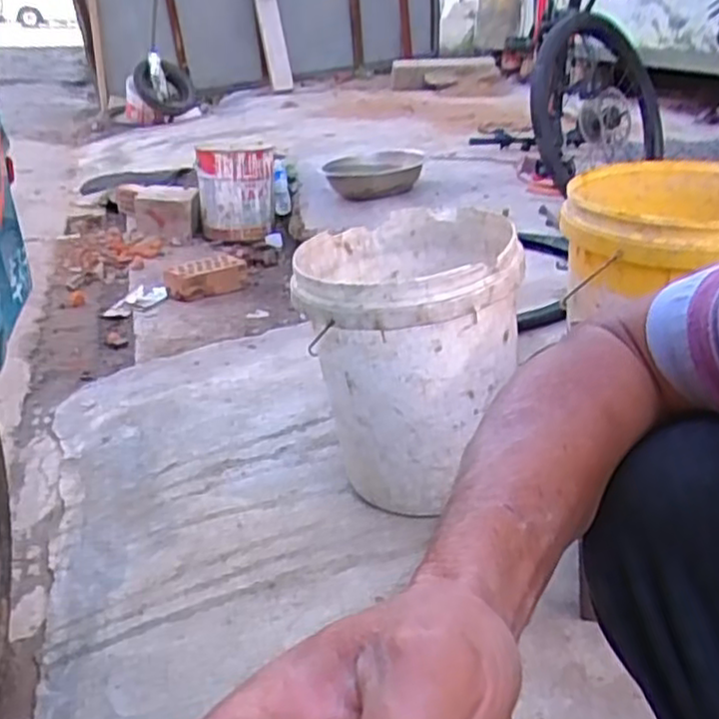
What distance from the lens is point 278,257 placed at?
247.2 cm

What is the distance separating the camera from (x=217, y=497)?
1.136 m

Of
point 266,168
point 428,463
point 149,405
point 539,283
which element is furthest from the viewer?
point 266,168

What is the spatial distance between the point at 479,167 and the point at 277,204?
69.9 cm

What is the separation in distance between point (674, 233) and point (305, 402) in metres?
0.730

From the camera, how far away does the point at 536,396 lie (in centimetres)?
36.4

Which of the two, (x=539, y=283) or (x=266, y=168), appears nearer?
(x=539, y=283)

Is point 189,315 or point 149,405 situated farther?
point 189,315

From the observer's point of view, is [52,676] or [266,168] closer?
[52,676]

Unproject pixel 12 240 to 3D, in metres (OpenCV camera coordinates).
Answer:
(-0.481, -0.165, 1.025)

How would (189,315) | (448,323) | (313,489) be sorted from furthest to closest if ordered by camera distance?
1. (189,315)
2. (313,489)
3. (448,323)

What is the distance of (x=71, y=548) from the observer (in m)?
1.118

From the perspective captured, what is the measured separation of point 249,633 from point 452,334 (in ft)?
1.414

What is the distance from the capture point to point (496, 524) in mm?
285

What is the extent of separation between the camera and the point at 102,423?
1410 millimetres

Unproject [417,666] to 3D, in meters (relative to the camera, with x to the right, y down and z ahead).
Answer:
(0.015, 0.078, 0.187)

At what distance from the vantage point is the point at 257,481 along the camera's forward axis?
1151mm

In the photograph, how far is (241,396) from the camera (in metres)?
1.395

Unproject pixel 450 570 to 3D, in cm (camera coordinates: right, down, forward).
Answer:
(3.2, 7.4, 25.7)

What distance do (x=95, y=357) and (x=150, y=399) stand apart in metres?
0.435

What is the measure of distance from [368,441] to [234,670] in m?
0.320

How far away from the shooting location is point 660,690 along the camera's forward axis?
34.7cm

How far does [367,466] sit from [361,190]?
1.424 metres
